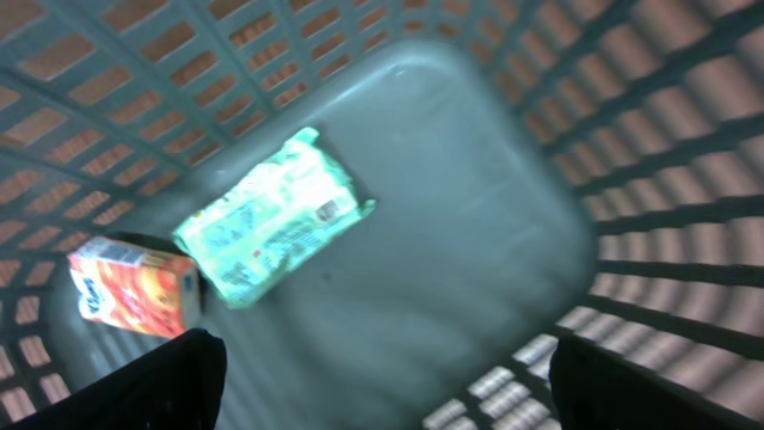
Report the vector from the camera to the teal pack as three numbers in mm, with axes x right, y down, z forward.
Answer:
(-64, -6, 265)
Tell me the x, y and z of the orange packet as seen from the camera, in mm, with x right, y down, z forward.
Answer:
(-157, 42, 244)
